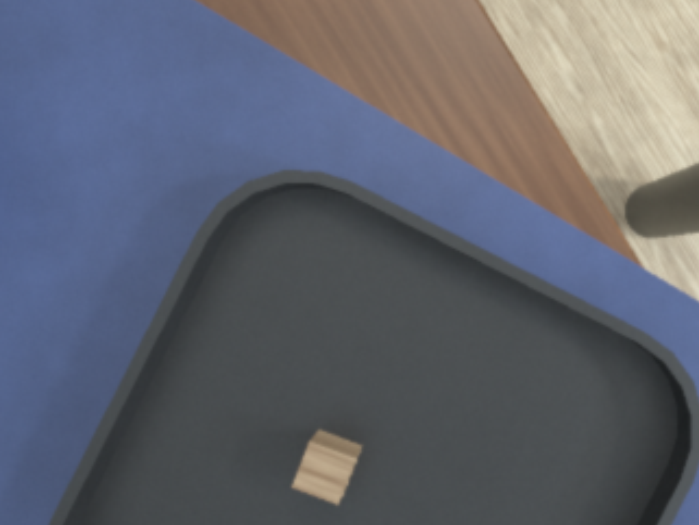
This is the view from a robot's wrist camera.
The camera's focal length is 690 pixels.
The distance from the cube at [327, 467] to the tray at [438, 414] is 5.5 centimetres.
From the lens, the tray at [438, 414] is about 31.5 centimetres away.
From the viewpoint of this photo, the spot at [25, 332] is 34.7 centimetres away.
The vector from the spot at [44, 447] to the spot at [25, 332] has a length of 5.4 centimetres.
